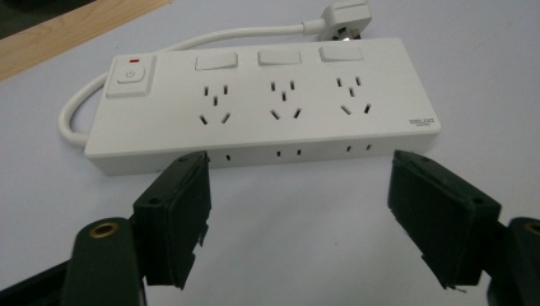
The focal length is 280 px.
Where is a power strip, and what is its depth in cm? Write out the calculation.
Position in the image: (312, 101)
Edges: (96, 116), (425, 93)
Apparent span = √((425 − 96)² + (116 − 93)²) = 330 px
Real span ≈ 21.0 cm
Distance = focal length × real span / apparent span = 280 × 21.0 / 330 = 17.8 cm
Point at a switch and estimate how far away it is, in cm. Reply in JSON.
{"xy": [273, 58], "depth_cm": 19.3}
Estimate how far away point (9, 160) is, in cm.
18.8
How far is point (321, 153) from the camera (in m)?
0.176
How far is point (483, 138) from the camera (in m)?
0.190
